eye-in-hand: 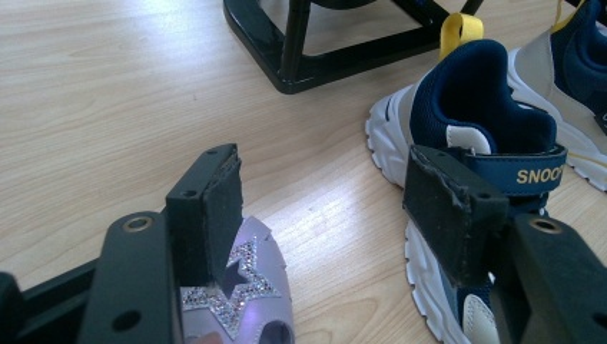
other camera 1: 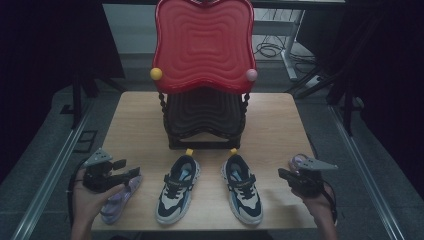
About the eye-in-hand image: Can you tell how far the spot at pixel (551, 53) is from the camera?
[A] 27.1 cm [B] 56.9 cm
A

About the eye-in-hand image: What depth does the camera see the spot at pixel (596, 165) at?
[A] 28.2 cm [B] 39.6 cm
A

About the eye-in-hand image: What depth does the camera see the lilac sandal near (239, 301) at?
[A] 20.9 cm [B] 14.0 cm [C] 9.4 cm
B

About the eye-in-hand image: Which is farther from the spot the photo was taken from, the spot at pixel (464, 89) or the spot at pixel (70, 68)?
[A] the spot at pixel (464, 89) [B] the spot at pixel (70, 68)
B

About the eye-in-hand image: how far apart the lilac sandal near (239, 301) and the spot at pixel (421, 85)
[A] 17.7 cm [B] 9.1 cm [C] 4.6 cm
A

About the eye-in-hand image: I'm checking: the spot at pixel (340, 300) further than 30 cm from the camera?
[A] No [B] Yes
A

